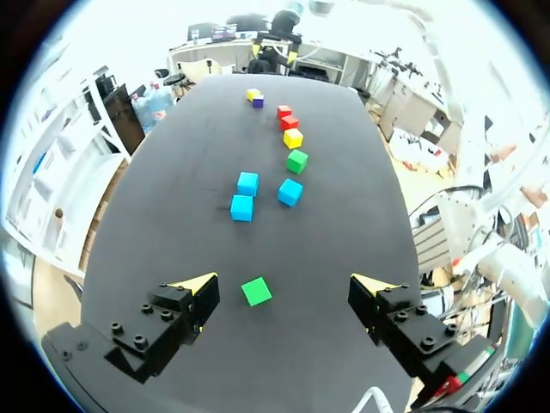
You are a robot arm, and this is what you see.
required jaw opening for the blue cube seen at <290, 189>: 4 centimetres
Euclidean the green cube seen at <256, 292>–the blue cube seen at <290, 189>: 17 centimetres
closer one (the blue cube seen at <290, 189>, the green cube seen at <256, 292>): the green cube
